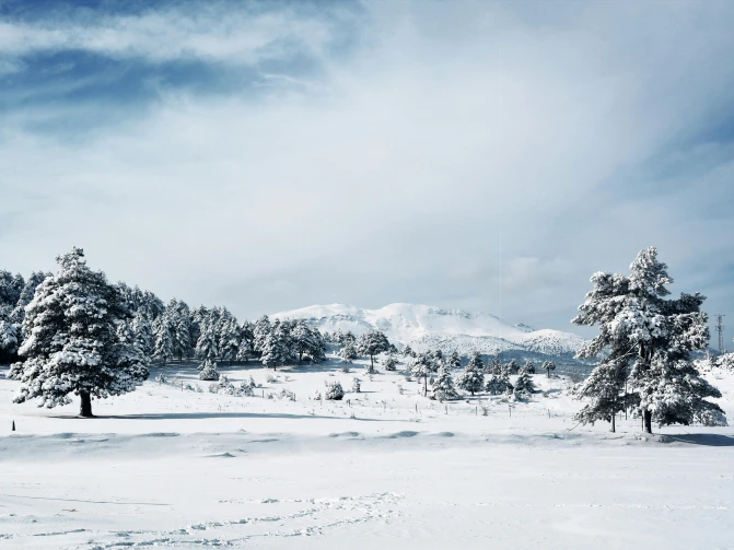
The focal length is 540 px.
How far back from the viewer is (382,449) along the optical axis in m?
29.5

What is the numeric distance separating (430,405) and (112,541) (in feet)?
196

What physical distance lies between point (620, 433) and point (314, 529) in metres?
27.6

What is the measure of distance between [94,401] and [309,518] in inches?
1564

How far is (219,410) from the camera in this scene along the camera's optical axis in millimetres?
40521

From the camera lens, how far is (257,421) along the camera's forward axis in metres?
33.8

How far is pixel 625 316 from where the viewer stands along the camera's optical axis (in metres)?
31.7

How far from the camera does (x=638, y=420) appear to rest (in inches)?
1849

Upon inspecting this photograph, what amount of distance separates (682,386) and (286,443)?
888 inches

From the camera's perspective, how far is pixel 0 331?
8009 cm

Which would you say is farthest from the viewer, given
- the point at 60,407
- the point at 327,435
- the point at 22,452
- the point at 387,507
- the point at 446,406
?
the point at 446,406

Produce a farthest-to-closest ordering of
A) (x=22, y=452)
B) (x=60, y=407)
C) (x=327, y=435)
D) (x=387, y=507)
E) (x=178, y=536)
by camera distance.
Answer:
(x=60, y=407) > (x=327, y=435) > (x=22, y=452) > (x=387, y=507) > (x=178, y=536)

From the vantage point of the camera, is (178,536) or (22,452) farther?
(22,452)

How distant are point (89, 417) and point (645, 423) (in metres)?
34.7

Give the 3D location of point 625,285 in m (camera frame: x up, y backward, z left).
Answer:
(-0.69, -34.13, -16.45)

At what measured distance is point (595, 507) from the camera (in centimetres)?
1530

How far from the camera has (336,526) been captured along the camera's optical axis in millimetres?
12740

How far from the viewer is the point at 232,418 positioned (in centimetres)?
3482

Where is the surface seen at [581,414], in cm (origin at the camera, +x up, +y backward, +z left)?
(-863, -3306, -1323)

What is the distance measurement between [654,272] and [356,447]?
21088mm

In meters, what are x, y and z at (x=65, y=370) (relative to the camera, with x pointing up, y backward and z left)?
(-5.67, -32.16, 17.98)

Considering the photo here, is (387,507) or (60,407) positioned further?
(60,407)

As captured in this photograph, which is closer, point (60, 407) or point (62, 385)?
point (62, 385)
